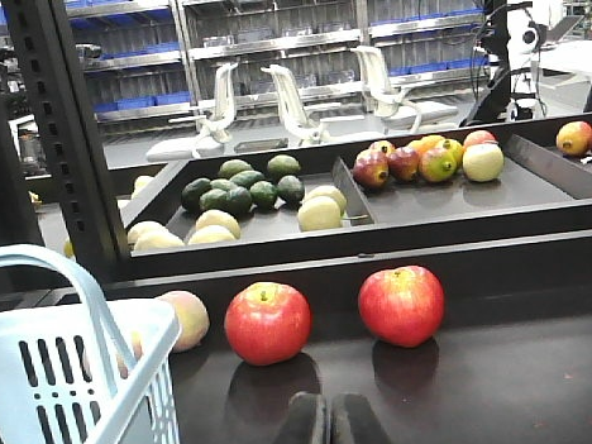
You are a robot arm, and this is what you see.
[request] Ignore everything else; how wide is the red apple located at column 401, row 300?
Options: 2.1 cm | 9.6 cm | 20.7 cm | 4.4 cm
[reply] 9.6 cm
